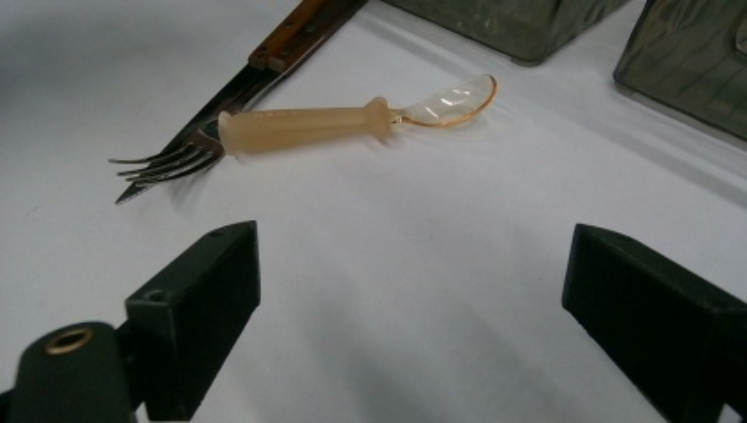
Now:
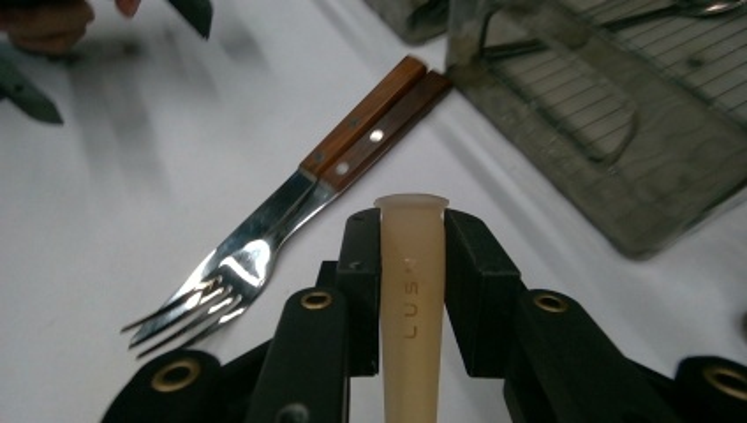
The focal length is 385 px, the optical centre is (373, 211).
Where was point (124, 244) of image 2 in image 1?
[96, 147]
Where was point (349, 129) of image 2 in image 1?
[288, 28]
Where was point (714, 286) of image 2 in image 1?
[592, 68]
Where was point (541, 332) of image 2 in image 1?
on the gripper
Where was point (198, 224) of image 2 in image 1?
[164, 120]
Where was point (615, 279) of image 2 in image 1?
[520, 79]
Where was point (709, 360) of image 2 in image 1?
on the gripper
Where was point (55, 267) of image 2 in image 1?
[30, 176]
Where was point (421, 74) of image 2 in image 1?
out of view
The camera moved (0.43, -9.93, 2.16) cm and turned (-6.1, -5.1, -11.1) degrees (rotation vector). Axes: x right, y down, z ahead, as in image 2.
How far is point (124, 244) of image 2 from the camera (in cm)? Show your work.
Same point in image 1: (96, 147)
Lens distortion: small
Without the rotation = (96, 147) rotated by (6.1, 5.1, 11.1) degrees = (158, 61)
Parallax in y = 61 - 244 = -183 px
Pixels from centre = 61 - 211 = -150 px
Depth = (focal length * move down - pixels from centre * move ahead) / parallax = (385 * (-9.93) - (-150) * 2.16) / (-183) = (-3823.05 - (-324)) / (-183) = -3499.05 / (-183) = 19.1 cm
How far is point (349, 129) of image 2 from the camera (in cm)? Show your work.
Same point in image 1: (288, 28)
Lens distortion: small
Without the rotation = (288, 28) rotated by (6.1, 5.1, 11.1) degrees = (362, -33)
Parallax in y = -33 - 129 = -162 px
Pixels from centre = -33 - 211 = -244 px
Depth = (focal length * move down - pixels from centre * move ahead) / parallax = (385 * (-9.93) - (-244) * 2.16) / (-162) = (-3823.05 - (-527.04)) / (-162) = -3296.01 / (-162) = 20.3 cm
